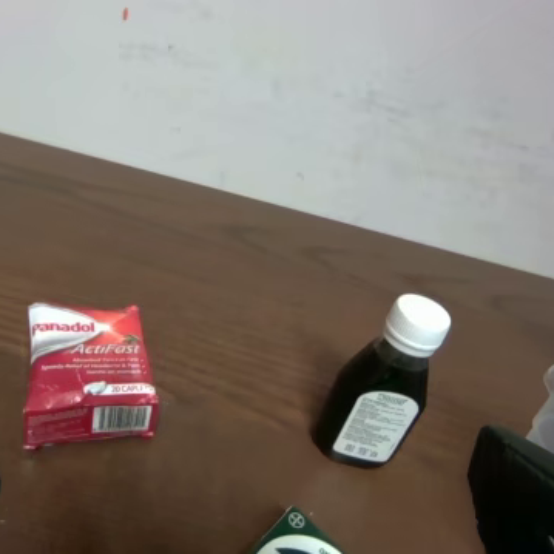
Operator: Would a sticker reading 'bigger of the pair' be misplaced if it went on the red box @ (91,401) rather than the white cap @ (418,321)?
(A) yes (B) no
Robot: B
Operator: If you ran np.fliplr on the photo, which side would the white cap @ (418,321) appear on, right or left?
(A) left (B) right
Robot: A
